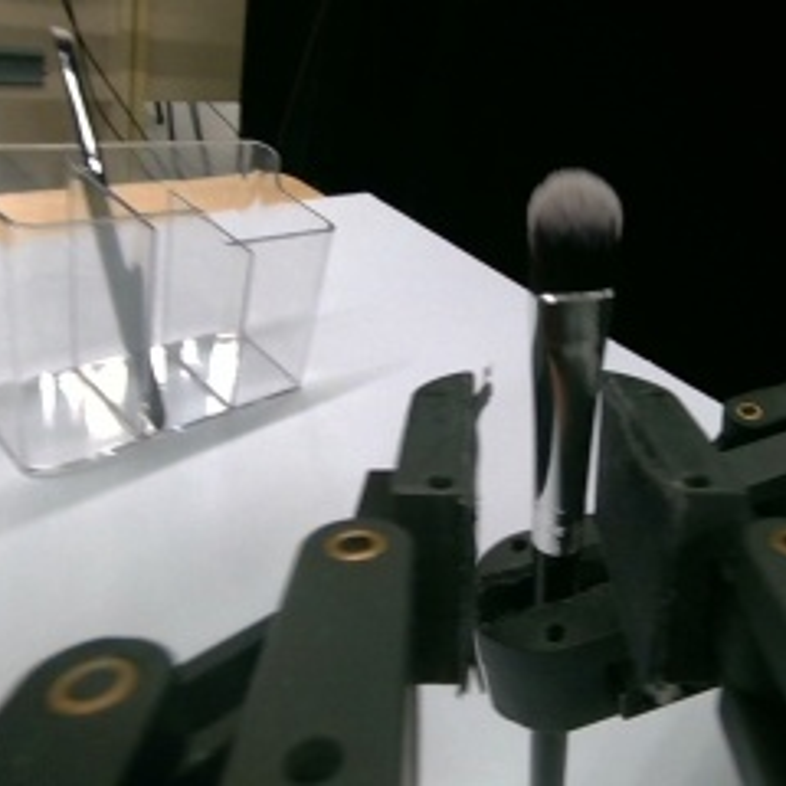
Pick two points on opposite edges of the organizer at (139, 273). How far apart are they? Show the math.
Real span ≈ 11.7 cm
Opposite edges: (133, 146), (138, 444)
Span in pixels = √((138 - 133)² + (444 - 146)²) = 298 px
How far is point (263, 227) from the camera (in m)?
0.324
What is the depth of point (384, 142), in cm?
128.3
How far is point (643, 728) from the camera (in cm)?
24.4
